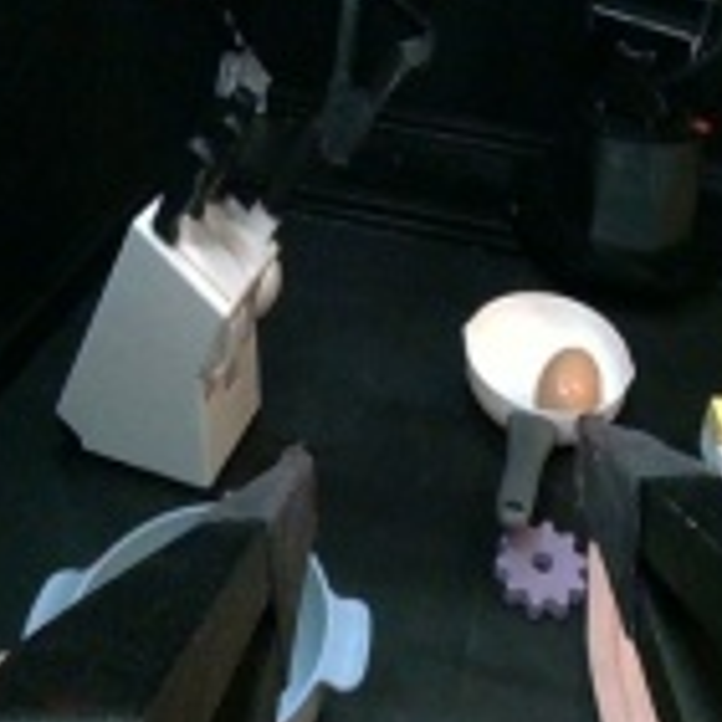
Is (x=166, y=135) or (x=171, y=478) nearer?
(x=171, y=478)

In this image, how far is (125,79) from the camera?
731 millimetres

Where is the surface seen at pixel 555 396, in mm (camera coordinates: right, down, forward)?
(134, 19, 543)

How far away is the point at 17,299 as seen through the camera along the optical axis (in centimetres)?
63.3

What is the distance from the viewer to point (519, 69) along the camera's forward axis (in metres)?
0.935

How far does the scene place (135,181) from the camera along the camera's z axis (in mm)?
776

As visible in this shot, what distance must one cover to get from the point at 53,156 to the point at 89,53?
7.5 centimetres

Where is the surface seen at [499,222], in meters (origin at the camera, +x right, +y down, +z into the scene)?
(0.135, -0.101, 0.774)

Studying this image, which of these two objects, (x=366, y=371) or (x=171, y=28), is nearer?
(x=366, y=371)

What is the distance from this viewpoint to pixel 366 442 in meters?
0.562

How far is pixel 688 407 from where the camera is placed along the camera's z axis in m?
0.598

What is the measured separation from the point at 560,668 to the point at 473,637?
0.162 ft

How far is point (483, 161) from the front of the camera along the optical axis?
90.6cm

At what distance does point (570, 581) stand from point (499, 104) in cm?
59.5

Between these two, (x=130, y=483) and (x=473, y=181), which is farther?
(x=473, y=181)

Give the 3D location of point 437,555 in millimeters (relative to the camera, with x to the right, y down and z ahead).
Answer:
(48, 90, 493)

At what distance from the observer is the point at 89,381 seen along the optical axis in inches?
21.16

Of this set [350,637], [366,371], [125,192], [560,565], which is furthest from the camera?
[125,192]

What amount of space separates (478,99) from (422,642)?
0.634m

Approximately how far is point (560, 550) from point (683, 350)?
0.776ft

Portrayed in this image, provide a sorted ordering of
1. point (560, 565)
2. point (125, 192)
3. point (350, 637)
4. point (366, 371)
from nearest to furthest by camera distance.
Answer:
point (350, 637) < point (560, 565) < point (366, 371) < point (125, 192)

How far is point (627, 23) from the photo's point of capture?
68.8cm

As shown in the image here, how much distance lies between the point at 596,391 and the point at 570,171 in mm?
260
